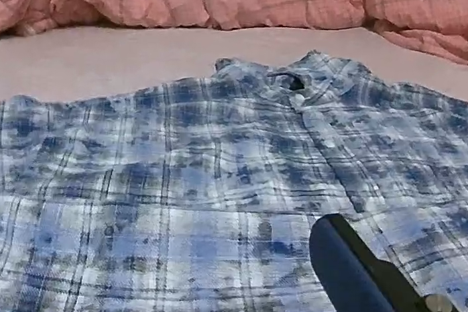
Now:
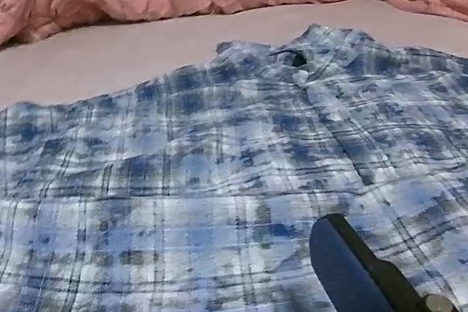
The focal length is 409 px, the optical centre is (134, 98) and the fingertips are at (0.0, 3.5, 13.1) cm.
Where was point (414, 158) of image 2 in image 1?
[403, 190]
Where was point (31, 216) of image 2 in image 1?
[34, 215]
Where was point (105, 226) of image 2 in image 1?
[110, 230]
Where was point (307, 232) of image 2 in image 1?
[305, 250]
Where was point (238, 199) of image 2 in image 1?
[241, 215]
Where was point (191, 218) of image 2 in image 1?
[196, 230]
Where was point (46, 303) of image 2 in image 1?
[47, 303]
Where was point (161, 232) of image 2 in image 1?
[165, 240]
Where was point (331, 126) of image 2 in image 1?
[325, 152]
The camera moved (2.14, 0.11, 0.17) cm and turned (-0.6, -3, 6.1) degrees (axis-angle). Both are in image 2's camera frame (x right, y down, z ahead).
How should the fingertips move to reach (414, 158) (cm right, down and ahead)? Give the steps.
Match in image 1: (403, 190)
Lens distortion: too large to triangulate
Depth by eye ≈ 25.4 cm
Right of the camera ≈ 21.3 cm
Down from the camera ≈ 4.5 cm
From the fingertips = (right, down, depth) − fingertips = (21.3, 4.5, 25.4) − (0.0, 3.5, 13.1) = (21.3, 1.0, 12.3) cm
Between the fingers? no
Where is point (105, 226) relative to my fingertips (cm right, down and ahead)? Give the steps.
Match in image 1: (110, 230)
Lens distortion: small
Without the rotation = (110, 230) rotated by (0.6, 3, -6.1) degrees = (145, 226)
Shift in x = 145 − 105 = 40 px
Pixels from centre = 145 − 134 = 11 px
Depth = (focal length × move right − pixels from centre × move ahead) ÷ shift = (409 × 2.14 − 11 × 0.17) ÷ 40 = (875.26 − 1.87) ÷ 40 = 873.39 ÷ 40 = 21.8 cm
Right of the camera ≈ -1.6 cm
Down from the camera ≈ 7.1 cm
From the fingertips = (right, down, depth) − fingertips = (-1.6, 7.1, 21.8) − (0.0, 3.5, 13.1) = (-1.6, 3.6, 8.7) cm
Between the fingers? no
